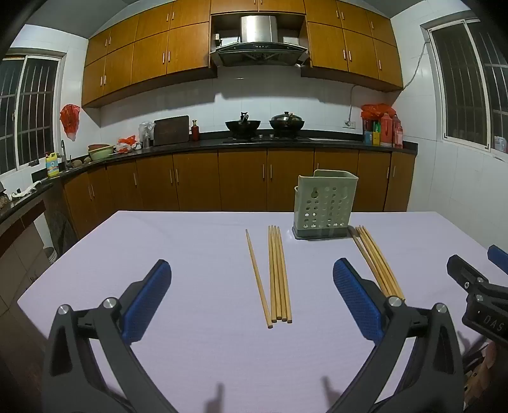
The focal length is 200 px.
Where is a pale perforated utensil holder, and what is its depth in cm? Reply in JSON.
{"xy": [325, 195], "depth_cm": 39.0}
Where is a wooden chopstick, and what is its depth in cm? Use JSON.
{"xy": [253, 258], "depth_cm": 36.7}
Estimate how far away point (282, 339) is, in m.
0.204
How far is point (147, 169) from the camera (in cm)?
150.5
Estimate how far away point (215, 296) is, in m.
0.277
